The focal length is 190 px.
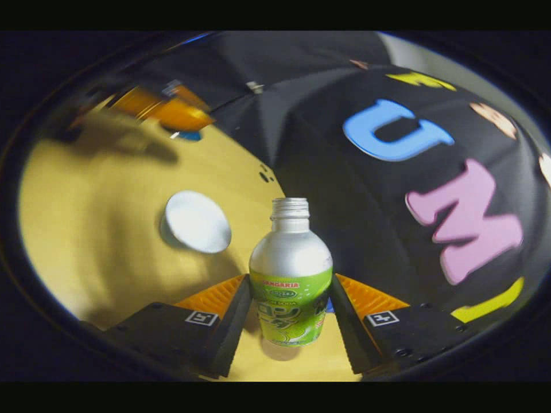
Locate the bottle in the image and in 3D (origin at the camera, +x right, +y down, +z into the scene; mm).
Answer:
[290, 269], at (9, 44, 106)

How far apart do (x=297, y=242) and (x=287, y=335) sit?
0.300 feet

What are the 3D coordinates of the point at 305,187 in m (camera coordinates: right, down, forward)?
(0.103, -0.077, 0.632)

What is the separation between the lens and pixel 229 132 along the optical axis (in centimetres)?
62.8

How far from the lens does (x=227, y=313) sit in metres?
0.08

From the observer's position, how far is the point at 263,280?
111mm

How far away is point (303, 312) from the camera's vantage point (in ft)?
0.35

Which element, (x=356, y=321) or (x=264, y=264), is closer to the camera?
(x=356, y=321)

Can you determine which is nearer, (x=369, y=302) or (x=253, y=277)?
(x=369, y=302)

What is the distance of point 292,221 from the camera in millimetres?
123

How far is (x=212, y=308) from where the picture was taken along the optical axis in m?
0.09

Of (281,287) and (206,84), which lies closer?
(281,287)

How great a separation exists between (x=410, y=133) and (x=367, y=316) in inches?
21.91

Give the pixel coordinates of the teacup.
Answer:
(197, 222)

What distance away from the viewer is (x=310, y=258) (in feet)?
0.36

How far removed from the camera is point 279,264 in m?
0.11

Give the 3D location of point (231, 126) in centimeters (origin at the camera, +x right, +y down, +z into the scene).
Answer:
(-16.9, -33.7, 61.0)

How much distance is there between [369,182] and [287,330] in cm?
51.0

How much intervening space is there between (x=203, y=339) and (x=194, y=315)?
0.02 m
